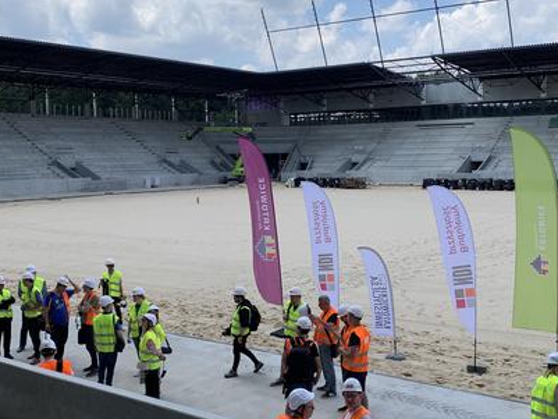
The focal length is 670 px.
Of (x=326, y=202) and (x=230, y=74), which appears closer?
(x=326, y=202)

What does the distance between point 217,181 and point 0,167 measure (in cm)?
2132

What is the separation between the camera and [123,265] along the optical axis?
20.5m

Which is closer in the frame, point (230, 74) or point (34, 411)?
point (34, 411)

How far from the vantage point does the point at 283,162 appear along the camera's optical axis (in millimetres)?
78253

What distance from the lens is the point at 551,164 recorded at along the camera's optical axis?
10.00 m

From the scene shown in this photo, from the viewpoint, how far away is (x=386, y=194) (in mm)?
51180

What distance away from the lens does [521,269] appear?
10.3 metres

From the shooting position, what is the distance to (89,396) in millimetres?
6631

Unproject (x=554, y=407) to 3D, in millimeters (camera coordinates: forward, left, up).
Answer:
(6197, -2552, -1831)

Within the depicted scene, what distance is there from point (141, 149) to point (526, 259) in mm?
60979

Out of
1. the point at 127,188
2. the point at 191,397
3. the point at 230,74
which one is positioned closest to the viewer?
the point at 191,397

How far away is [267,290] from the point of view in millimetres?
12430

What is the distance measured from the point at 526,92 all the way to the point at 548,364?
216 feet

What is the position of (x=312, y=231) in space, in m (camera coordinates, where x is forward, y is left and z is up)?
(12.39, -0.61, -0.41)

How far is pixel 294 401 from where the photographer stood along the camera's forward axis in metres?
5.56

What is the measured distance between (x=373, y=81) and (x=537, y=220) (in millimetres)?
63670

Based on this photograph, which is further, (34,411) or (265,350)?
(265,350)

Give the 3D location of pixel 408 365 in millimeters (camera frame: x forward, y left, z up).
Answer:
(10825, -2092, -2520)

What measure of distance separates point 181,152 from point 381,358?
206 ft

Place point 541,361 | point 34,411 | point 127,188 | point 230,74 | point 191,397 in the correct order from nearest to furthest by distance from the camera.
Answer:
point 34,411, point 191,397, point 541,361, point 127,188, point 230,74

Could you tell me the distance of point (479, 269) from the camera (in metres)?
19.5

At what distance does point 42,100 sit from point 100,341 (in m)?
65.9
